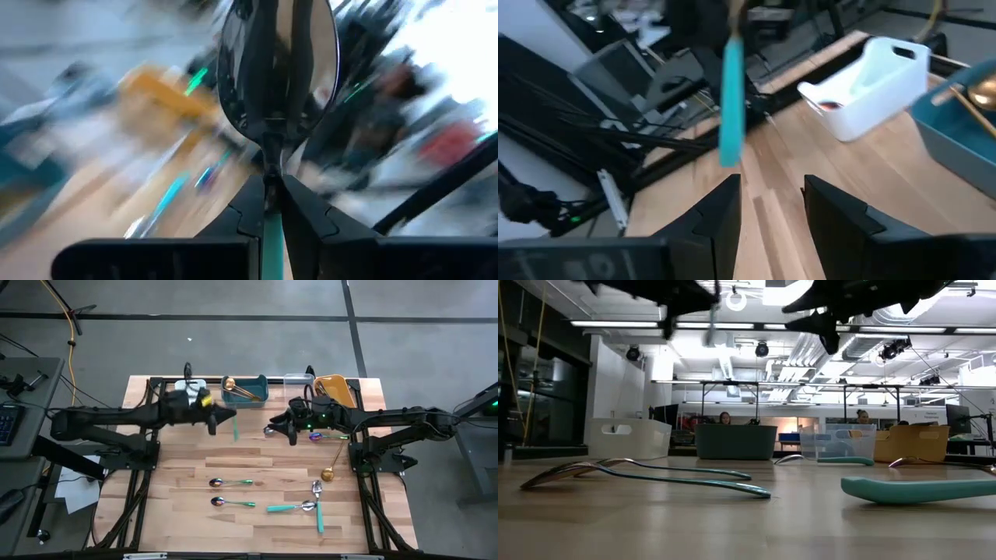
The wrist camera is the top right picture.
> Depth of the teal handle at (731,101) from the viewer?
Looks like 19.3 centimeters.
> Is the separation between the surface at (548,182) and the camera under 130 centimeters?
no
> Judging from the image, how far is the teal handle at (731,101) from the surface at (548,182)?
312.9 centimeters
